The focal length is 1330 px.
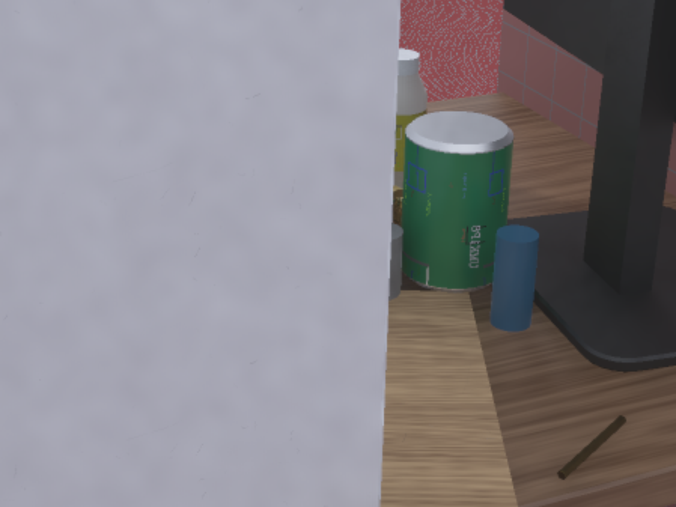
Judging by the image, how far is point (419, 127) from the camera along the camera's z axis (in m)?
0.908

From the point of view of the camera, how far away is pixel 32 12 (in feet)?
1.674

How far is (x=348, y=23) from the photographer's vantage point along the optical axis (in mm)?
546

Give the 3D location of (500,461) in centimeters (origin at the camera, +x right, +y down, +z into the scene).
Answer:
(9.0, 11.6, 74.5)

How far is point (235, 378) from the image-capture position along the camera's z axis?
1.984ft

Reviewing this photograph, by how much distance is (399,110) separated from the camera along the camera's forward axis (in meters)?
1.069

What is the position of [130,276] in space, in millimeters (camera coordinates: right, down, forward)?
(-89, 10, 569)

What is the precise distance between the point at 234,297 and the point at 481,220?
349 millimetres

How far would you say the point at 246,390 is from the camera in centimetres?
60.9

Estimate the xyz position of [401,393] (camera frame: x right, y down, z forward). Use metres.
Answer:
(0.038, 0.084, 0.807)

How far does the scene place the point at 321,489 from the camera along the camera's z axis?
2.113 feet

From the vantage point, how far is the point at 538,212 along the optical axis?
1060mm

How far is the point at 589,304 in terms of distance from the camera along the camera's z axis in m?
0.899
